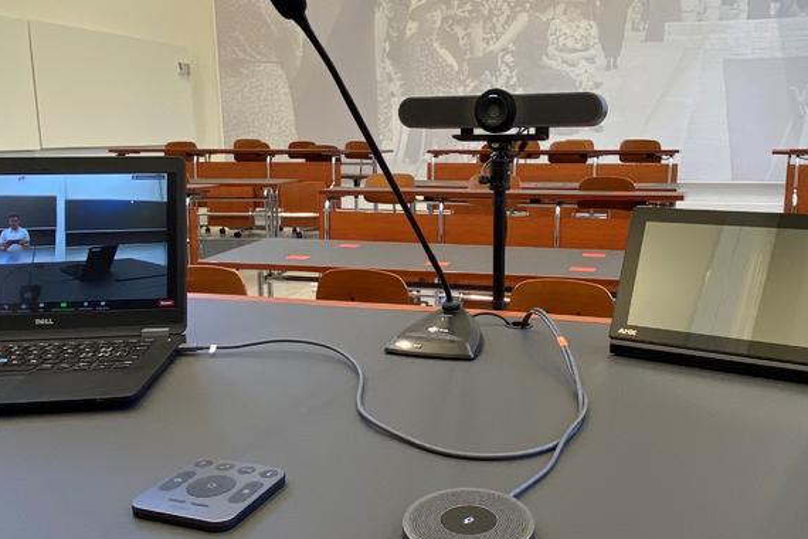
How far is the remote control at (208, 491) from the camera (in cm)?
59.6
